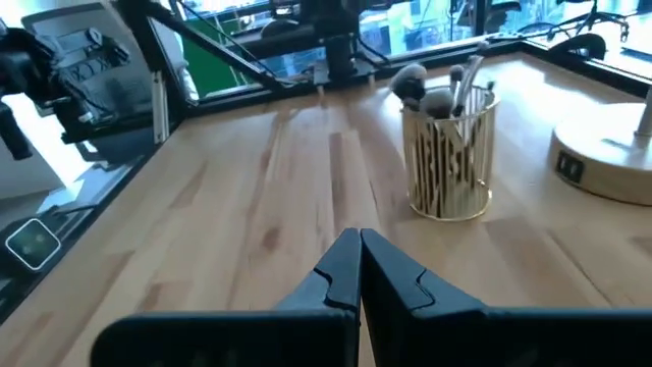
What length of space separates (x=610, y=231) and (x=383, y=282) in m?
0.280

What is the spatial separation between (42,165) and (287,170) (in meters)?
2.832

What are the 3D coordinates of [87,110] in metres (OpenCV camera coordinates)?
(-0.531, -0.158, 0.712)

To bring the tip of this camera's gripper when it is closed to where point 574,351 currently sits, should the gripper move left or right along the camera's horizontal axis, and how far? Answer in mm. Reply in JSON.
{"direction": "right", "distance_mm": 16}

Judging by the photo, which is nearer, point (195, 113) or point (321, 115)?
point (321, 115)

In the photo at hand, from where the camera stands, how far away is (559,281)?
235 mm

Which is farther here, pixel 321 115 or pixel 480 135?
pixel 321 115

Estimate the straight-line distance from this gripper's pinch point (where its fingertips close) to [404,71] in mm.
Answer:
189

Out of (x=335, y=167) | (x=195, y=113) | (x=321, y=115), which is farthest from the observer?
(x=195, y=113)

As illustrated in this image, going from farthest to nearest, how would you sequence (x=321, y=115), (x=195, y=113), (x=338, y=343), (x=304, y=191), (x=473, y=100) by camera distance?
(x=195, y=113) → (x=321, y=115) → (x=304, y=191) → (x=473, y=100) → (x=338, y=343)

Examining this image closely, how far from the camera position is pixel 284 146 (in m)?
0.511

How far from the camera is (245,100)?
71.1 cm

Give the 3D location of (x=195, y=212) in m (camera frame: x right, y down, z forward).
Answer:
(-0.167, 0.035, 0.403)

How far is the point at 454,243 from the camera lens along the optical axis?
0.284 m

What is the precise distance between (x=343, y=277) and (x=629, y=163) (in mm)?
316

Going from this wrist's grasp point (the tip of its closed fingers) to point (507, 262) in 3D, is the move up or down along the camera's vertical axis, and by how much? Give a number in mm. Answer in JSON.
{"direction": "down", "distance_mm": 43}

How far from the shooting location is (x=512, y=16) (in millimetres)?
2807

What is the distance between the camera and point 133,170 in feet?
1.771

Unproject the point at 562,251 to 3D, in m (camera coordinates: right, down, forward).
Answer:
(0.179, 0.052, 0.255)

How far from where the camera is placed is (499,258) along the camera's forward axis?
0.261 metres

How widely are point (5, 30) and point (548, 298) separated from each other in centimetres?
88.5

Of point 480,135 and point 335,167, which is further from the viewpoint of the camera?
point 335,167

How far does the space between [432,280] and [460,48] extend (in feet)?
2.474

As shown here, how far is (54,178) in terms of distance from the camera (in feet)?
8.081

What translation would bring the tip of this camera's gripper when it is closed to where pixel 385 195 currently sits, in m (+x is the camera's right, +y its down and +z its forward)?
(0.047, -0.006, 0.250)

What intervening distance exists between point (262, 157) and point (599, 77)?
51.2cm

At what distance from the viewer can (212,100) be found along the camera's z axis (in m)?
0.755
